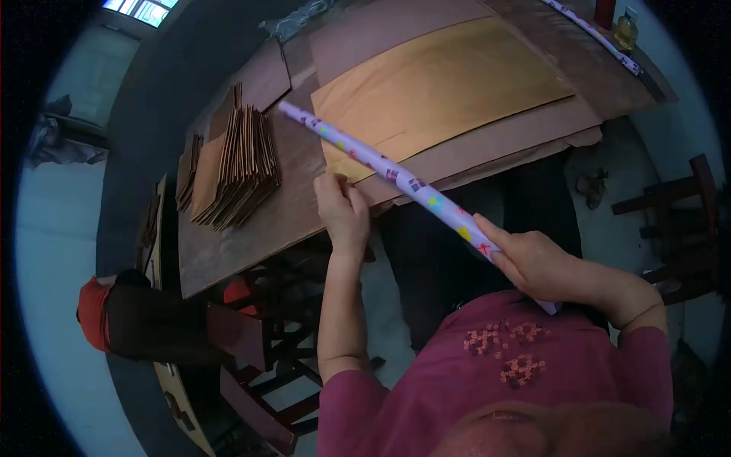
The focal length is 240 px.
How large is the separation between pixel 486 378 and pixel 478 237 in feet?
0.585

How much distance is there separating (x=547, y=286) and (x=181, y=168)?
1.189m

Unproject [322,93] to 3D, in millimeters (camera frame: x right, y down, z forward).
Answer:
(-123, -349, 461)

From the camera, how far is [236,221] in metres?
0.522

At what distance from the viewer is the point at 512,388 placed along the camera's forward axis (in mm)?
183

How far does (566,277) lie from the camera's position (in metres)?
0.192

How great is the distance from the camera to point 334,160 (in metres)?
0.407

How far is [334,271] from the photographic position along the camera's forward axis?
1.192 ft

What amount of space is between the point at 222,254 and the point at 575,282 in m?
0.745

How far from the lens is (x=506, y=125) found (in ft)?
0.991

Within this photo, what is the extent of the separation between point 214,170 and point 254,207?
0.475 feet

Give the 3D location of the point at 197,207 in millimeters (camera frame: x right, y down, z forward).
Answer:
(-415, -82, 430)

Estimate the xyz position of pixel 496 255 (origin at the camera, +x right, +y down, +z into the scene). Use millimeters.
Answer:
(154, 17, 268)

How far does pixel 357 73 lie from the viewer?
42.2 centimetres

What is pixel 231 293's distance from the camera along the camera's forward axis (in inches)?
32.34

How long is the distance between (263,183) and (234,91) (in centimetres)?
56.4

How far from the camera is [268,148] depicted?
1.594 feet
